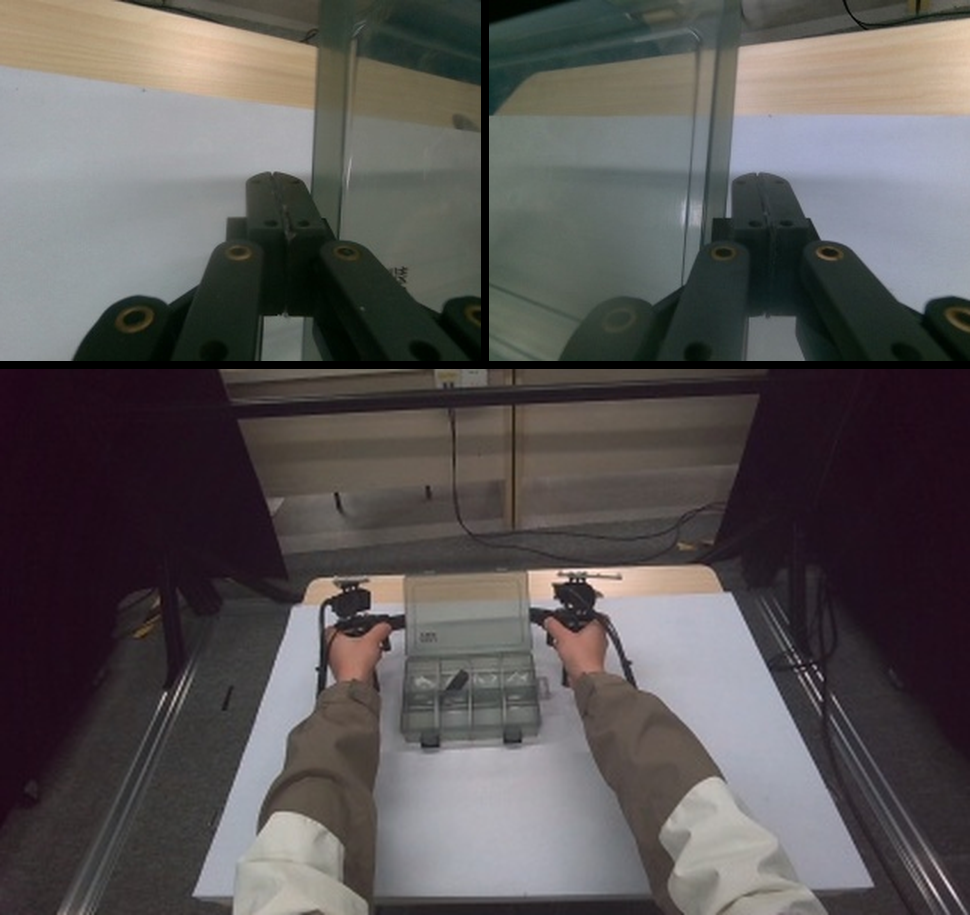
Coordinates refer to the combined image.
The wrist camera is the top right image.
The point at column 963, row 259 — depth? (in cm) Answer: 11.7 centimetres
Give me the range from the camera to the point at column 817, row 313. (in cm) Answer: 6.4 centimetres
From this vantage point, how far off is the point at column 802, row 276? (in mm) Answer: 69 millimetres
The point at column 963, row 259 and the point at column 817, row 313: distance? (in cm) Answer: 8.5 centimetres
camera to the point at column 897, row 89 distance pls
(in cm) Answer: 19.9 centimetres
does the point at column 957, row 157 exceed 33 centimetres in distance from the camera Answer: no
